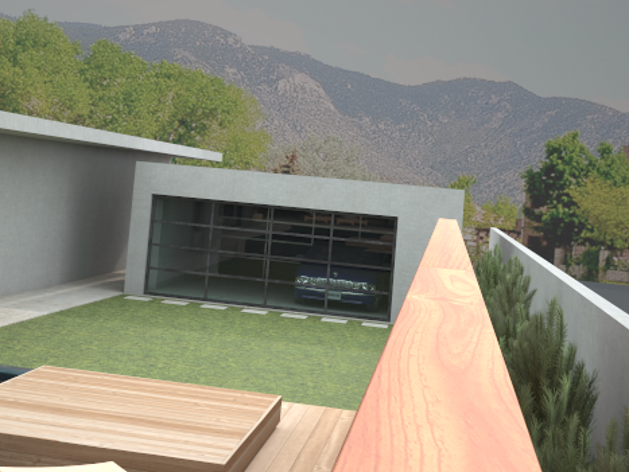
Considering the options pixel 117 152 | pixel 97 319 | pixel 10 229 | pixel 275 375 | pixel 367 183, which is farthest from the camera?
pixel 117 152

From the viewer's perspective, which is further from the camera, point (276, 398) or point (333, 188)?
point (333, 188)

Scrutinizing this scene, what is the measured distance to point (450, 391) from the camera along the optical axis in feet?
4.14

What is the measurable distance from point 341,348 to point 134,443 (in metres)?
12.3

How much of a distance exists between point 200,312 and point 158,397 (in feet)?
45.6

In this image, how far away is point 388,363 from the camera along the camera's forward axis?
1.42 metres

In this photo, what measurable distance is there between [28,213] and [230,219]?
4.26m

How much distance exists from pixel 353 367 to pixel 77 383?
8803 millimetres

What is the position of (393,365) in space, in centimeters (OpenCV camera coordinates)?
(9, 15, 141)

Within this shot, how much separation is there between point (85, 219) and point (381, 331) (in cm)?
779

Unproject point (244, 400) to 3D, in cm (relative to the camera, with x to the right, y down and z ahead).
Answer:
(-55, 125, 939)

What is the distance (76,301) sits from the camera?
2244 centimetres

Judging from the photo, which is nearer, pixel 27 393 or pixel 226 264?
pixel 27 393

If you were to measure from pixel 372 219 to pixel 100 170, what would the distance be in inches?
274

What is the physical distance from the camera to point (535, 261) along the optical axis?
60.3 feet

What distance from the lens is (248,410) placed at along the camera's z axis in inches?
353

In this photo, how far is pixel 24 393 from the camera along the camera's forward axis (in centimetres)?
871

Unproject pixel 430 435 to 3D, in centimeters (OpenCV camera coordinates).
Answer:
(9, 16, 103)

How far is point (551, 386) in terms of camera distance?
9191 mm

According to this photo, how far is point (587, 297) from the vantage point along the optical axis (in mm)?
11733

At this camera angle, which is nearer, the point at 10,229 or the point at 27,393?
the point at 27,393

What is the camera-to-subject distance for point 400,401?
1.17m

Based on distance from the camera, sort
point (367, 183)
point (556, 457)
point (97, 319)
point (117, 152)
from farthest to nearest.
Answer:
point (117, 152)
point (367, 183)
point (97, 319)
point (556, 457)
